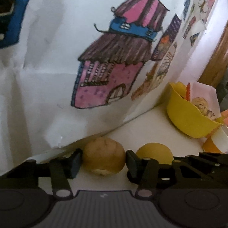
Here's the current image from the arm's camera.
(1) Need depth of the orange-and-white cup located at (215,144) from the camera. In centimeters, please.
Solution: 32.7 cm
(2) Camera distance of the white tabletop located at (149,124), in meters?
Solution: 0.327 m
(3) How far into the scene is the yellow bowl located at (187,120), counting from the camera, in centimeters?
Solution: 33.3 cm
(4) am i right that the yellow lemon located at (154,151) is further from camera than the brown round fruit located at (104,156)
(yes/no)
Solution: yes
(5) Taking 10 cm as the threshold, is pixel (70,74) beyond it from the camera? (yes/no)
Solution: no
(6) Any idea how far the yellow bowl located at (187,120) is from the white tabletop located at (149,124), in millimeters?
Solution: 109 mm
